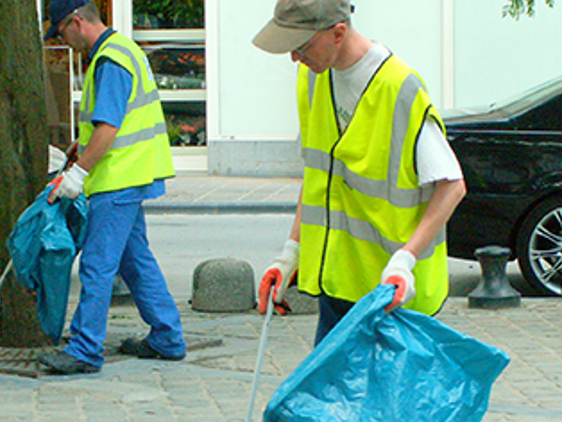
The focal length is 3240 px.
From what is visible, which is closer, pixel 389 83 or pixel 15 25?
pixel 389 83

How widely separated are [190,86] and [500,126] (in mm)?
18552

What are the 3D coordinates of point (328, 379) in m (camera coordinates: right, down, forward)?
(0.12, 0.42, 8.02)

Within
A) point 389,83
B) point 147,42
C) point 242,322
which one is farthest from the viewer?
point 147,42

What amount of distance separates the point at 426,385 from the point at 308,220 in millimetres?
949

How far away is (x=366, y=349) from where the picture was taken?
8.10 meters

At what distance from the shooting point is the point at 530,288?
21.1m

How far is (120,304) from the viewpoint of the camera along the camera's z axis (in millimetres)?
19992

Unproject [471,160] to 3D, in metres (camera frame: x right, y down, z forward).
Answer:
(1.19, -0.32, 20.17)

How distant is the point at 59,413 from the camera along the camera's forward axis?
526 inches

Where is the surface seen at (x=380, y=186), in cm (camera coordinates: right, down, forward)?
(26, -6, 857)

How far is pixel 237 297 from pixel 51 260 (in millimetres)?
4265

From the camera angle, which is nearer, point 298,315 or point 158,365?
point 158,365

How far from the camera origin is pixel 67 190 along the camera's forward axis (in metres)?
14.5

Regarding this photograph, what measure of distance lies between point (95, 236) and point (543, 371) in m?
2.20

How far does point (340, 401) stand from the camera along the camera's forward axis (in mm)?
8016

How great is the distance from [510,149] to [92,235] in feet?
18.6

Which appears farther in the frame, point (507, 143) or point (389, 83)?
point (507, 143)

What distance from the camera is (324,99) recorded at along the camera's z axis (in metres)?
8.78

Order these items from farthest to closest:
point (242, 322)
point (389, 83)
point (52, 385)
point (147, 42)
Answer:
1. point (147, 42)
2. point (242, 322)
3. point (52, 385)
4. point (389, 83)

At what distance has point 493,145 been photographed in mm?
20121

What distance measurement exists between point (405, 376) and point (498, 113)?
12697mm

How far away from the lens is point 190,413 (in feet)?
43.9
